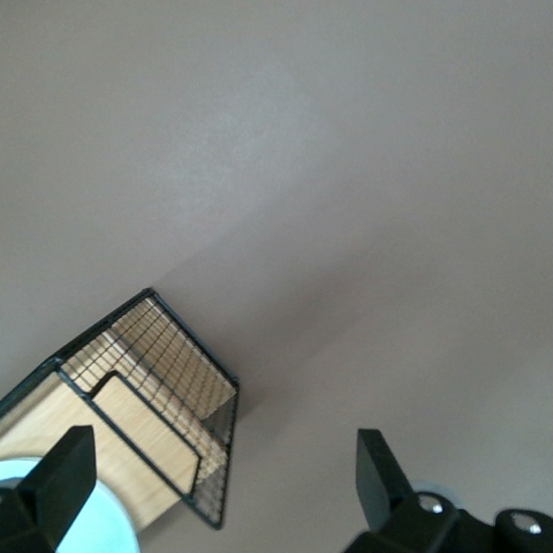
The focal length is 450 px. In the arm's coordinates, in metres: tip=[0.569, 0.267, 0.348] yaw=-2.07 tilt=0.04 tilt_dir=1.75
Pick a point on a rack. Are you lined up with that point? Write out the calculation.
Rack: at (136, 421)
Going straight down, the gripper lands at: (256, 286)
Error right in the picture ≈ -0.098 m
Error up in the picture ≈ -0.088 m
Picture right, in the arm's axes = (cos(yaw), sin(yaw)) = (cos(-2.07), sin(-2.07)) = (-0.479, -0.878)
Picture up, in the arm's axes = (-sin(yaw), cos(yaw)) = (0.878, -0.479)
Move = error right · picture right + error up · picture up = -0.098 · (-0.479, -0.878) + (-0.088) · (0.878, -0.479) = (-0.030, 0.128) m
New position = tip + move = (0.569, 0.267) + (-0.030, 0.128) = (0.539, 0.395) m
Distance to move = √((-0.030)² + 0.128²) = 0.131 m
Lined up (within 0.02 m)? 0.131 ≥ 0.02, so no
